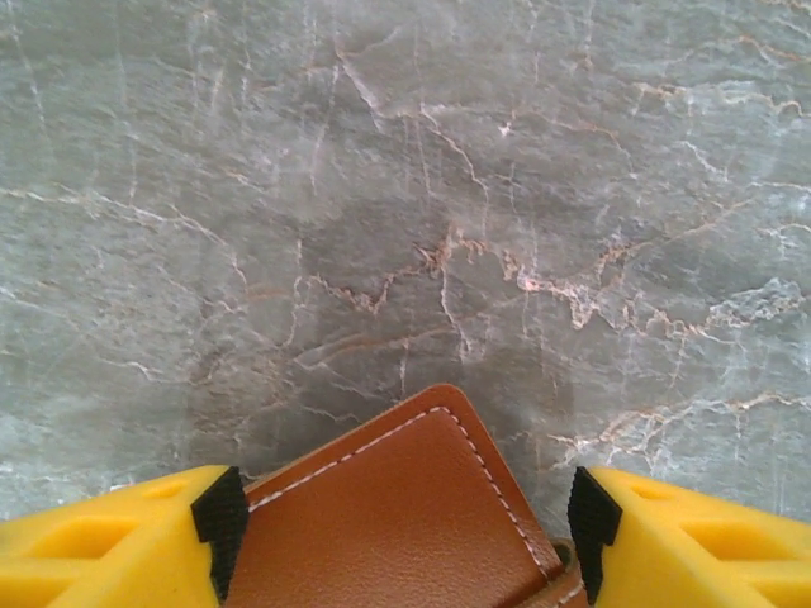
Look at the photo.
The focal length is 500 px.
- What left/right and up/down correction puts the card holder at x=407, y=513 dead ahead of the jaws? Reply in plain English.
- 0.0cm to the right and 0.4cm down to line up with the card holder.
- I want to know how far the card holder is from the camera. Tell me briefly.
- 9.4cm.
